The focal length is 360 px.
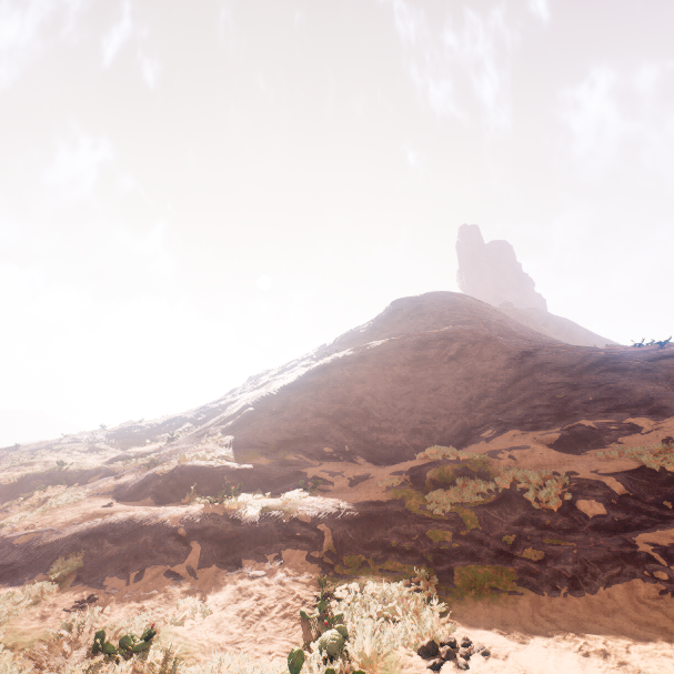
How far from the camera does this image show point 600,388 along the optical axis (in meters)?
12.8

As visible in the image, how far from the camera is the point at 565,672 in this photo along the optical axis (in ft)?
12.8

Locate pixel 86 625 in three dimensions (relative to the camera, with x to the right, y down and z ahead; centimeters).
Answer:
(-393, 455, 556)

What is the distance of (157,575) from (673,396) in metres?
15.2

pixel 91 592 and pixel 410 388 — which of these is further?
pixel 410 388

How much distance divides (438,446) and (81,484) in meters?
16.2

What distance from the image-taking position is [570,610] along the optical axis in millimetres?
5091

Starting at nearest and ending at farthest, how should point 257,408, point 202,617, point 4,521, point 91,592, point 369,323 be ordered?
point 202,617 → point 91,592 → point 4,521 → point 257,408 → point 369,323

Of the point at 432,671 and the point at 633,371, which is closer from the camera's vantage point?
the point at 432,671

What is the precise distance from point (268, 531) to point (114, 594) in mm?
3102

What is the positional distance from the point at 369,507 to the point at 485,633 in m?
3.69

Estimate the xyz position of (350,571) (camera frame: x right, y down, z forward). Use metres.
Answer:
(0.25, 4.46, 6.69)

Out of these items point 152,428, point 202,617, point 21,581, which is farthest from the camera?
point 152,428

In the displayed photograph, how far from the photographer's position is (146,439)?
28476mm

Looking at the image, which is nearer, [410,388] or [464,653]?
[464,653]

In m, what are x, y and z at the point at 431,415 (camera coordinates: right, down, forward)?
(4.27, 3.64, 16.02)

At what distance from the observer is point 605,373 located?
1336 centimetres

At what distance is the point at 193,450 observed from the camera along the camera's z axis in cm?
1488

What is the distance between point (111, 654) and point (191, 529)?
359 cm

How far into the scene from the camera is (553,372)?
15.0 metres

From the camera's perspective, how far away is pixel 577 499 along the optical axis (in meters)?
7.18

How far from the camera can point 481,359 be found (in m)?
17.8

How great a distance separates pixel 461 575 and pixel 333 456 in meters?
7.49
